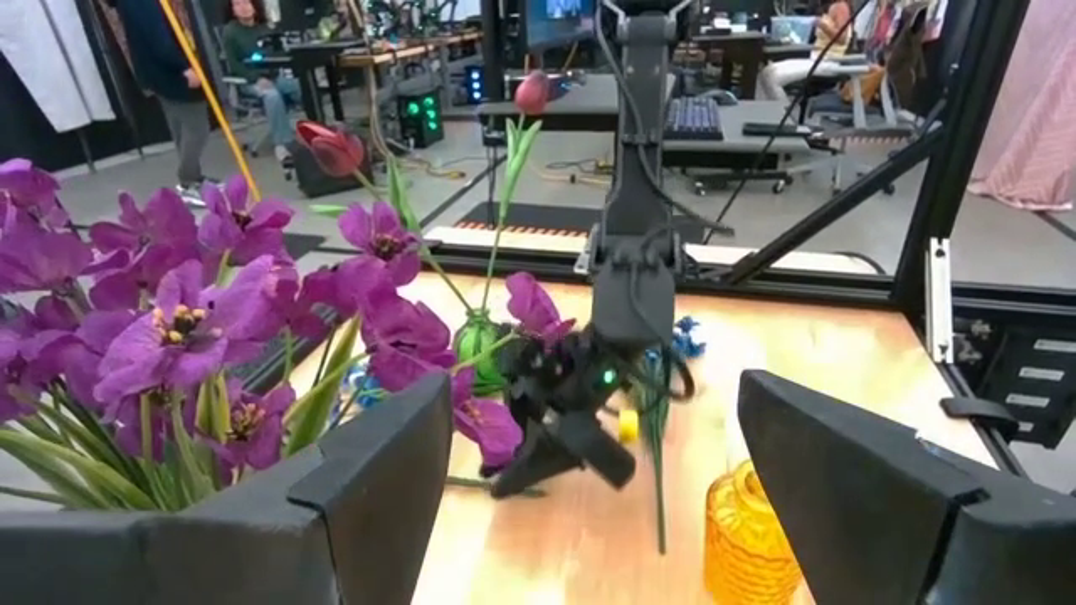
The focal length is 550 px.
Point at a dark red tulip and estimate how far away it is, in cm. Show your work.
Pixel: (532, 93)
Edge pixels: (529, 113), (533, 71)
Size in pixels = √((533 − 529)² + (113 − 71)²) = 42 px
True size ≈ 4.3 cm
Depth = focal length × true size ÷ size in pixels = 550 × 4.3 ÷ 42 = 56.3 cm
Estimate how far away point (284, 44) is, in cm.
393.7
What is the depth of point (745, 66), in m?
3.44
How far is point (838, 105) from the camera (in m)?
3.55
